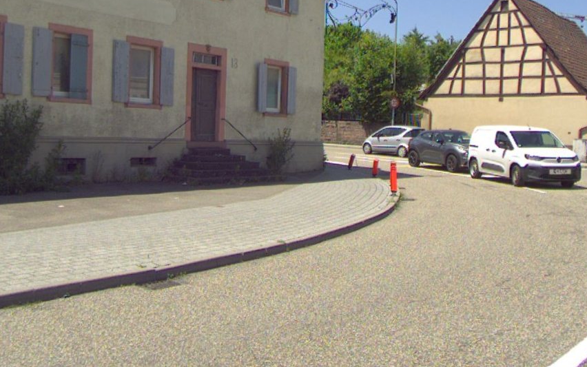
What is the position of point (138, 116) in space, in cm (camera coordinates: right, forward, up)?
(-406, 1740, 168)

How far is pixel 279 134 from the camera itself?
21919 mm

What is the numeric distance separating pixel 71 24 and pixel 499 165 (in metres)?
14.2

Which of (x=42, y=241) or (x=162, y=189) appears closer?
(x=42, y=241)

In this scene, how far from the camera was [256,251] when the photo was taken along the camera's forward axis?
865 centimetres

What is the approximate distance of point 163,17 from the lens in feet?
58.6

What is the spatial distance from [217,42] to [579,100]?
910 inches

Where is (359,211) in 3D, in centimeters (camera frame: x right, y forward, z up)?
(114, 1238, -47)

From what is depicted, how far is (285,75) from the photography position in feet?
73.0

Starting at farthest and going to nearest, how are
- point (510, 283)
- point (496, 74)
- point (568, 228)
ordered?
point (496, 74)
point (568, 228)
point (510, 283)

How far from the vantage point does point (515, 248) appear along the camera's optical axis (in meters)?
10.0

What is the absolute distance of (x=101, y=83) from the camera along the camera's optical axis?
16.3 m

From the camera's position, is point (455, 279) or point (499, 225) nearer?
point (455, 279)

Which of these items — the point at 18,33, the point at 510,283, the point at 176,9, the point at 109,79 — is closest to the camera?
the point at 510,283

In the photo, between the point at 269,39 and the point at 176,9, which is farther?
the point at 269,39

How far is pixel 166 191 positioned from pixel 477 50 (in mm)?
28435

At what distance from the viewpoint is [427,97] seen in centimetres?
4055

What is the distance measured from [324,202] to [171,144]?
20.6ft

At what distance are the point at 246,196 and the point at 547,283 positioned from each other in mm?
7258

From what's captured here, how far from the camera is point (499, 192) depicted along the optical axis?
18.3 meters

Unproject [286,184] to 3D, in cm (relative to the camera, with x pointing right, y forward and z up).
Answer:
(-22, 1699, -3)

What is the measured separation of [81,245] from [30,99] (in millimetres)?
8003

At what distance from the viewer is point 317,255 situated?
28.4ft
